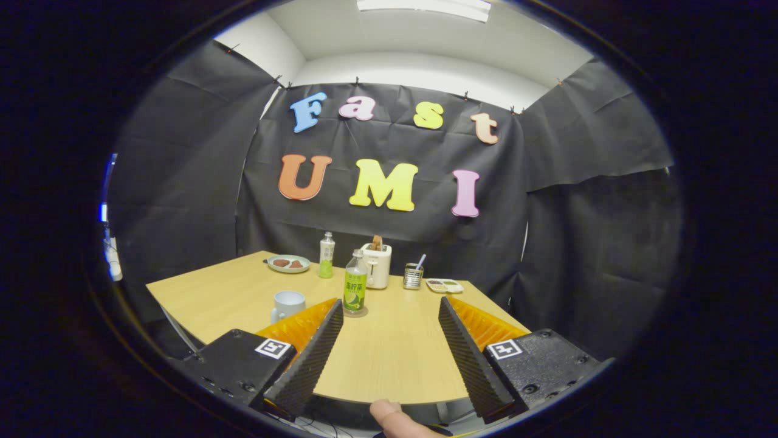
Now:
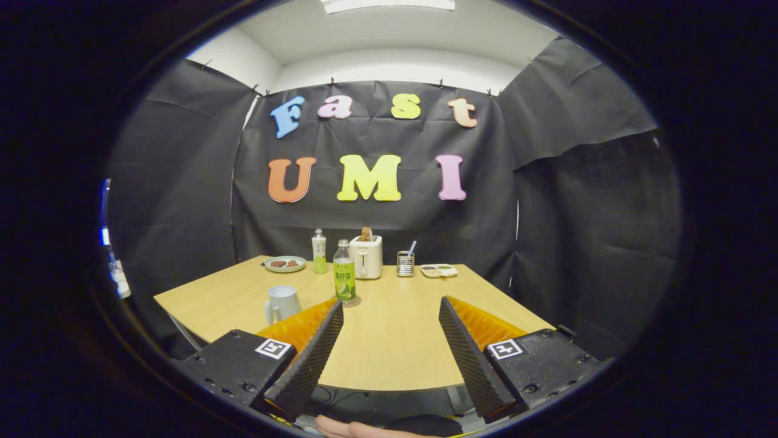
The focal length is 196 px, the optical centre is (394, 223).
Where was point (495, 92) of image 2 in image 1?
[518, 110]
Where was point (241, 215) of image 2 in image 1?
[247, 207]
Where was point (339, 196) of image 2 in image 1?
[351, 200]
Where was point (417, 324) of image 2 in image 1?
[423, 340]
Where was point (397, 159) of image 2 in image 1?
[414, 169]
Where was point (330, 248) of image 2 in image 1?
[338, 253]
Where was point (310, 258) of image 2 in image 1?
[315, 260]
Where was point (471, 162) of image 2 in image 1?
[488, 179]
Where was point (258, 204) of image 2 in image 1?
[267, 198]
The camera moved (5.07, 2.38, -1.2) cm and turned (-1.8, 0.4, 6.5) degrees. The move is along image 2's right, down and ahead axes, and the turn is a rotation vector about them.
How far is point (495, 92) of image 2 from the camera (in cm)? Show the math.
In image 1: (518, 110)
Lens distortion: too large to triangulate
Estimated depth ~ 100.8 cm
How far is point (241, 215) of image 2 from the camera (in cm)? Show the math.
In image 1: (247, 207)
Lens distortion: too large to triangulate
Estimated depth ~ 97.6 cm
